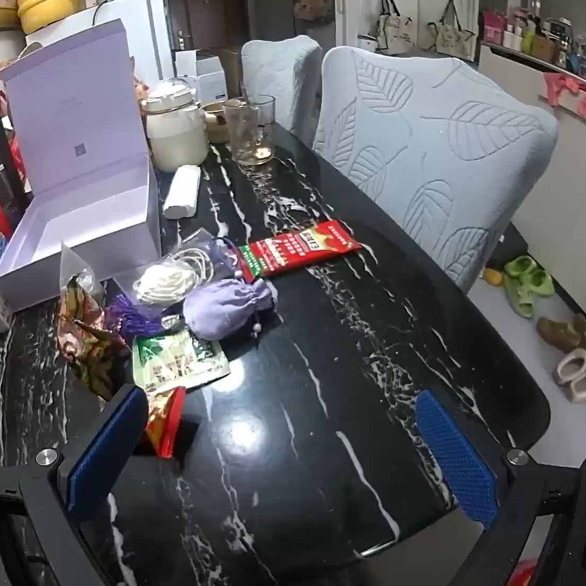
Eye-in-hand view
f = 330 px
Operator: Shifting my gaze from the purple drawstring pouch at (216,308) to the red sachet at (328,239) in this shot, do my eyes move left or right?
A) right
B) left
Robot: A
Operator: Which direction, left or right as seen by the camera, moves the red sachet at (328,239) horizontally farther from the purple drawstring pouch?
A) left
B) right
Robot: B
